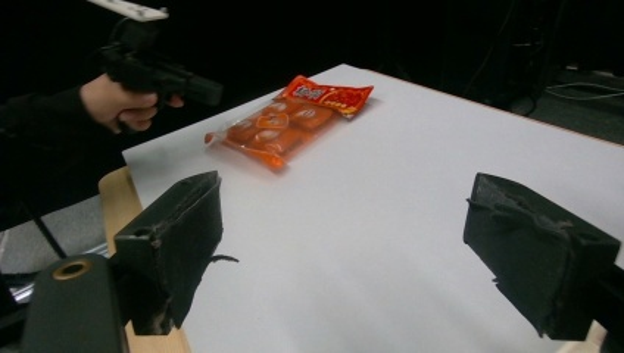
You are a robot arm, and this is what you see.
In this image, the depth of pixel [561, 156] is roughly 378 mm.
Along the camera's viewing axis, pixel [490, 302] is 256 mm out.
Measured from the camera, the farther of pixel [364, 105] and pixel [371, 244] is pixel [364, 105].
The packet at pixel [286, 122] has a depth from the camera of 510 mm.
